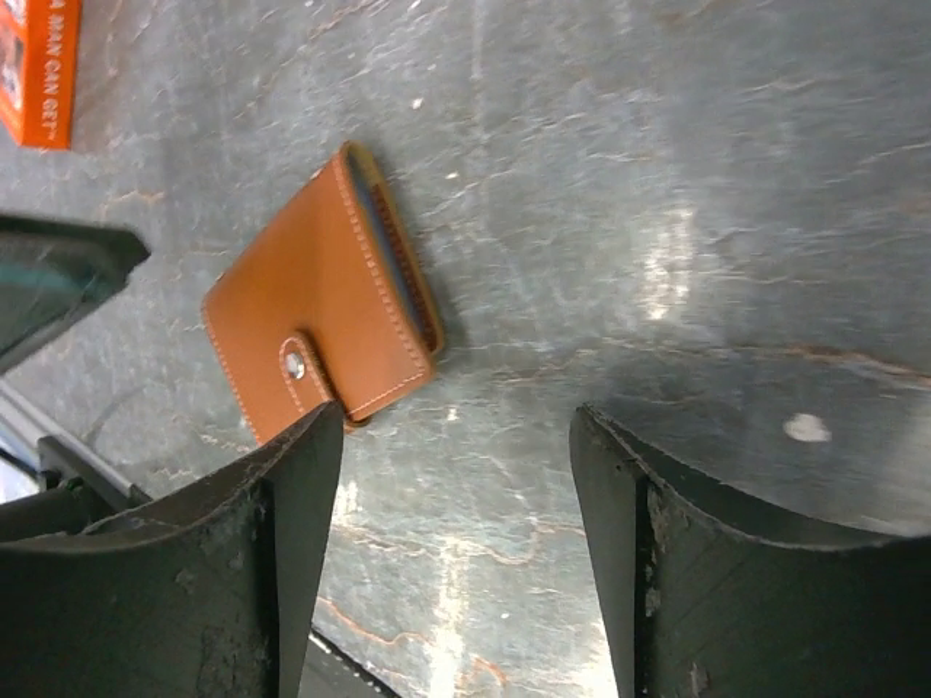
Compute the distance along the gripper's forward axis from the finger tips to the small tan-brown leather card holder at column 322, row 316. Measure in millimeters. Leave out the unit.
47
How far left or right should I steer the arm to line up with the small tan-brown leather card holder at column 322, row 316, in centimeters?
left 4.3
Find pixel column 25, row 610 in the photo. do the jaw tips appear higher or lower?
higher
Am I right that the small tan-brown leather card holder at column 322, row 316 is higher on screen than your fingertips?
yes
